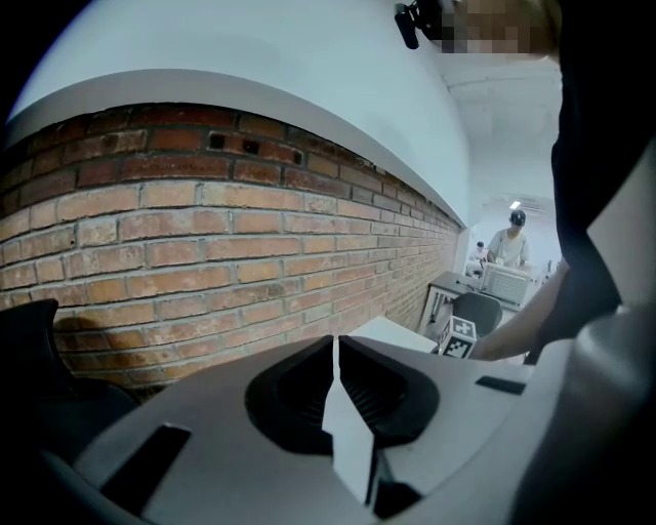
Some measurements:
Between the spot at pixel 453,291 and the spot at pixel 202,362, the lens is nearest to the spot at pixel 202,362.
From the lens, the spot at pixel 326,182 is about 42.6 cm away.
Looking through the camera, the spot at pixel 393,306 is about 89.3 cm away.
As the crow flies, the spot at pixel 453,291 to the spot at pixel 326,182 is 145.2 cm.
Measured from the camera, the farther of the spot at pixel 263,286 and the spot at pixel 425,203 is the spot at pixel 425,203.
Relative to the camera, the spot at pixel 458,284 sits at a depth of 132.2 cm.
